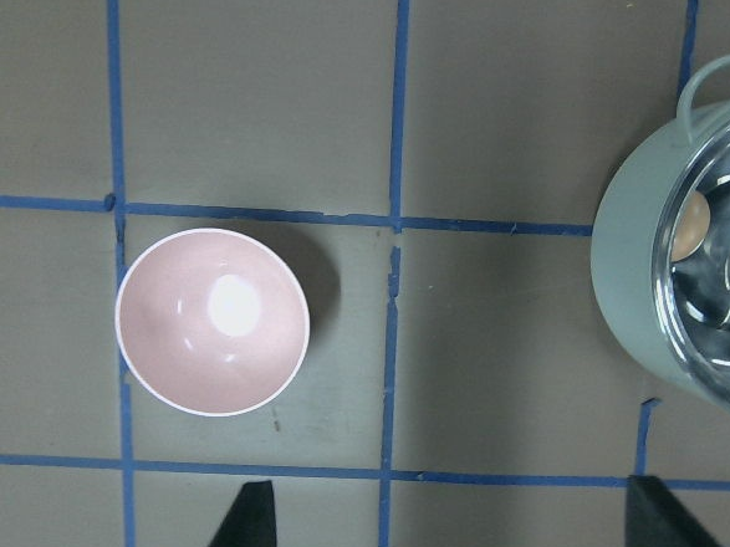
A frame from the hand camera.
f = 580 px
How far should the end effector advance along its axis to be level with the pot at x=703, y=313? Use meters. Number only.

0.327

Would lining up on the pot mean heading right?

Yes

